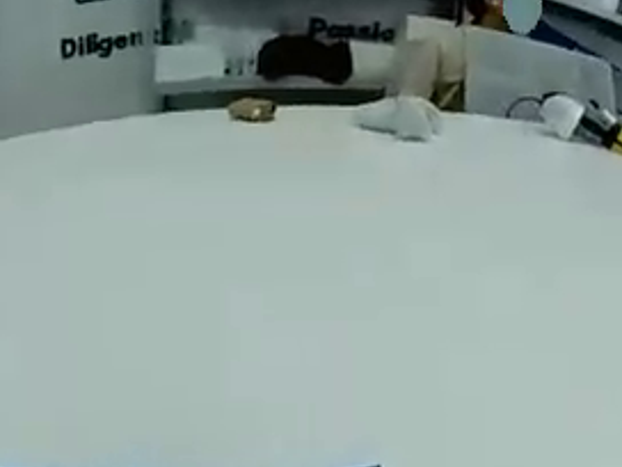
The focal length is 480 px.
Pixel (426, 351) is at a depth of 0.23 metres.
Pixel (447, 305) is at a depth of 0.27 metres.
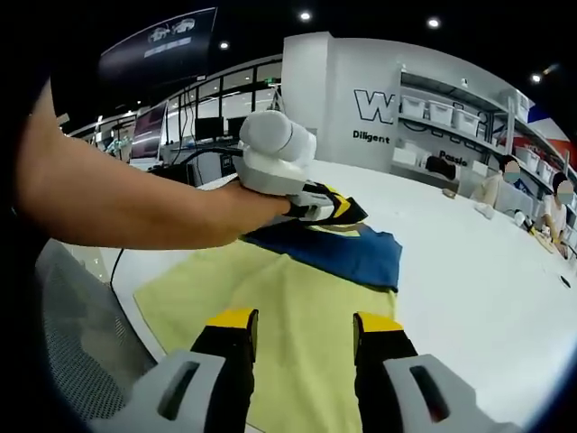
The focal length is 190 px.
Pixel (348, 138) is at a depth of 2.44 metres.
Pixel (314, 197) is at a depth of 0.22 metres.
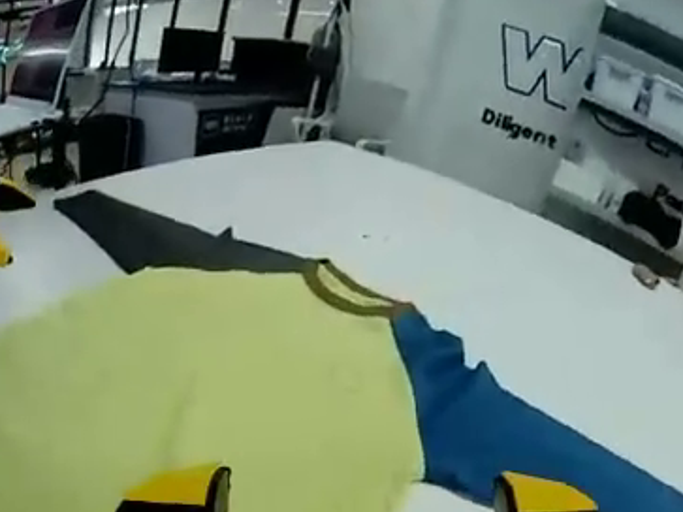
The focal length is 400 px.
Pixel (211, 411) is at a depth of 0.26 metres.
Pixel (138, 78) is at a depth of 2.39 metres.
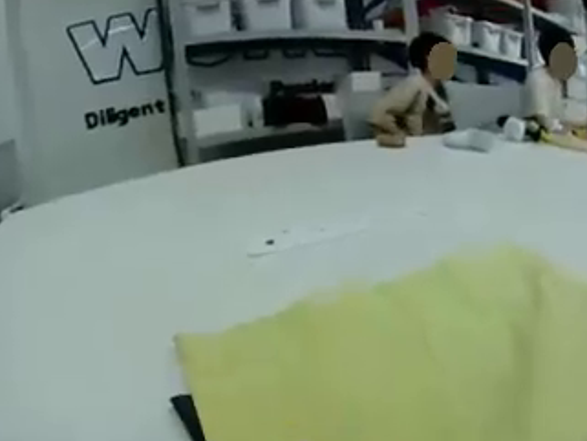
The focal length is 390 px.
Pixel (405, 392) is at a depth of 0.20 metres.
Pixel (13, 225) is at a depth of 0.68 metres.
